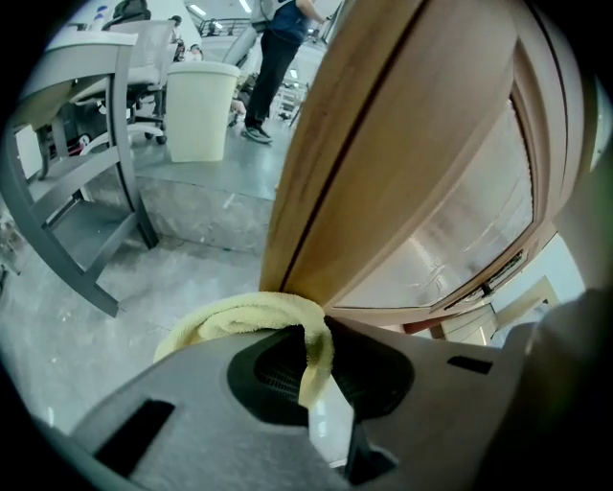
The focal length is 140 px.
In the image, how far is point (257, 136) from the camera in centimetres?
95.8

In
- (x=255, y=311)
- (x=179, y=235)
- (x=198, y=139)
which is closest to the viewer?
(x=255, y=311)

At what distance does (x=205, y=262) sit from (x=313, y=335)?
63.5 centimetres

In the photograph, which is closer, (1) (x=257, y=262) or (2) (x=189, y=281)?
(2) (x=189, y=281)

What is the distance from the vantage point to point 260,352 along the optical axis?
6.1 centimetres

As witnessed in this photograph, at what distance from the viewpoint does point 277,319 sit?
86 mm

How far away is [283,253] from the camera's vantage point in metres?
0.087

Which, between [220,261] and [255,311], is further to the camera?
[220,261]

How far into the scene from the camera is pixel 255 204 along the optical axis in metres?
0.461

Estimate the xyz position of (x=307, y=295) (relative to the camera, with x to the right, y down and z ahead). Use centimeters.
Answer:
(-0.2, 3.6, 10.1)

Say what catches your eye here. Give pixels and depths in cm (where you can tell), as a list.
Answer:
- cloth [238, 319]: 8.2 cm
- white bin [198, 110]

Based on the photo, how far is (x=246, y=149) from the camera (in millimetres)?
733

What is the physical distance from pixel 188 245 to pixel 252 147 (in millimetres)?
705

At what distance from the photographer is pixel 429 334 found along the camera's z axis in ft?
2.140

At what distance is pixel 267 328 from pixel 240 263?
1.918 ft

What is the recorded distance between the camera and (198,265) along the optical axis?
514mm

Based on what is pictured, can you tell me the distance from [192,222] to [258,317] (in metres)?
0.607

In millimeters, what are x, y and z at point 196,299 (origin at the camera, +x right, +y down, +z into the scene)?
(-425, 202, 440)
